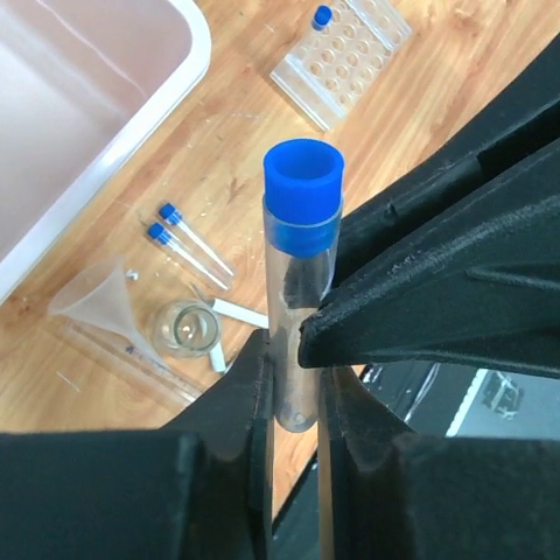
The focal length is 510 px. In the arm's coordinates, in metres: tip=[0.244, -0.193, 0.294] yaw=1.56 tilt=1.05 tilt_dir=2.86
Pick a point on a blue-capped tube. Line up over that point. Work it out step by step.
Blue-capped tube: at (303, 162)
Where the gripper would land: (298, 347)
Gap right in the picture ~ -0.030 m
Gap up in the picture ~ 0.029 m
Picture right, in the arm's axes = (cos(yaw), sin(yaw)) = (cos(1.56), sin(1.56)) = (0.011, 1.000)
Picture up, in the arm's axes = (-sin(yaw), cos(yaw)) = (-1.000, 0.011)
Move = gap right * picture right + gap up * picture up = -0.030 * (0.011, 1.000) + 0.029 * (-1.000, 0.011) = (-0.029, -0.030) m
New position = tip + move = (0.244, -0.193) + (-0.029, -0.030) = (0.215, -0.223) m
Length of the move = sqrt((-0.029)**2 + (-0.030)**2) = 0.042 m
Lined up before moving (within 0.02 m)? 0.042 >= 0.02, so no
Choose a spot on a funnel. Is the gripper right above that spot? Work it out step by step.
Funnel: at (90, 300)
Where the gripper would land: (298, 347)
Gap right in the picture ~ -0.051 m
Gap up in the picture ~ 0.029 m
Picture right, in the arm's axes = (cos(yaw), sin(yaw)) = (cos(1.56), sin(1.56)) = (0.011, 1.000)
Picture up, in the arm's axes = (-sin(yaw), cos(yaw)) = (-1.000, 0.011)
Move = gap right * picture right + gap up * picture up = -0.051 * (0.011, 1.000) + 0.029 * (-1.000, 0.011) = (-0.030, -0.051) m
New position = tip + move = (0.244, -0.193) + (-0.030, -0.051) = (0.214, -0.244) m
Length of the move = sqrt((-0.030)**2 + (-0.051)**2) = 0.059 m
Lined up (within 0.02 m)? 0.059 >= 0.02, so no
